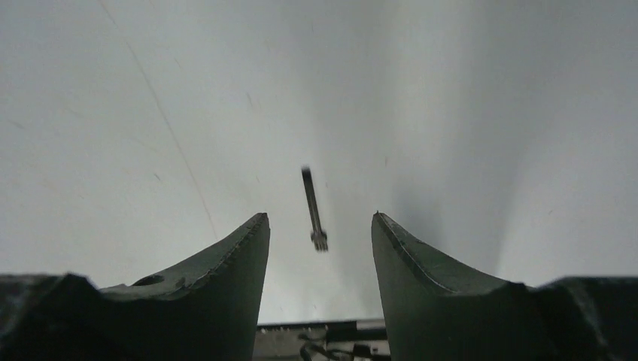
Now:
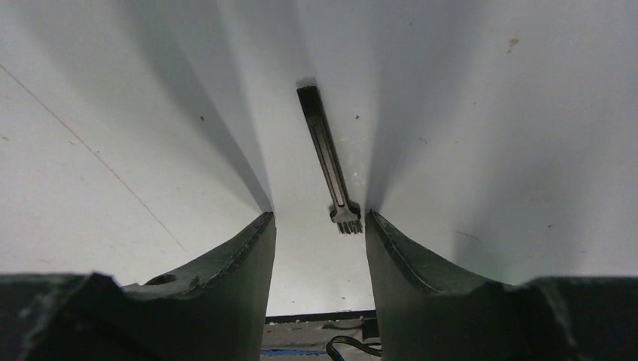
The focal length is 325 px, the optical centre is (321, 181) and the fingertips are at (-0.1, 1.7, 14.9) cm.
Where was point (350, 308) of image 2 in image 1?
[319, 317]
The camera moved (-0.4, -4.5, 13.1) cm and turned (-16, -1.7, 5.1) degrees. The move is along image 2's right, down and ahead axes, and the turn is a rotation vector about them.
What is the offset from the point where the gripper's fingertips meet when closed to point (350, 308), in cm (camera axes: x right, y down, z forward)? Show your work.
Same point in image 1: (319, 317)
Lens distortion: small
Without the rotation = (319, 317) rotated by (16, 1.7, -5.1) degrees = (336, 219)
Disparity in y = 219 - 308 = -89 px
Pixels from centre = 219 - 181 = 38 px
Depth = (focal length · move down - pixels from centre · move ahead) / disparity = (325 · (-4.5) - 38 · 13.1) / (-89) = (-1462.5 - 497.8) / (-89) = -1960.3 / (-89) = 22.0 cm
Right of the camera = (x - centre x) · depth / focal length = (350 - 321) · 22.0 / 325 = 2.0 cm
Down from the camera = (y - centre y) · depth / focal length = (308 - 181) · 22.0 / 325 = 8.6 cm
From the fingertips = (right, down, depth) - fingertips = (2.0, 8.6, 22.0) - (-0.1, 1.7, 14.9) = (2.1, 6.9, 7.1) cm
Between the fingers? no
